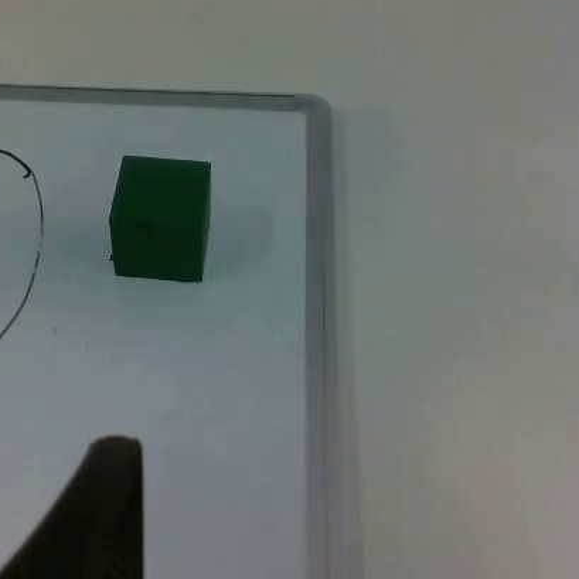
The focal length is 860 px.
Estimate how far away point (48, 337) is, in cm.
46.4
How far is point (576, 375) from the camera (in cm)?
44.2
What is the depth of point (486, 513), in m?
0.40
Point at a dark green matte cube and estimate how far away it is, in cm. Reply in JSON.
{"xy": [160, 204], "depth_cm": 45.4}
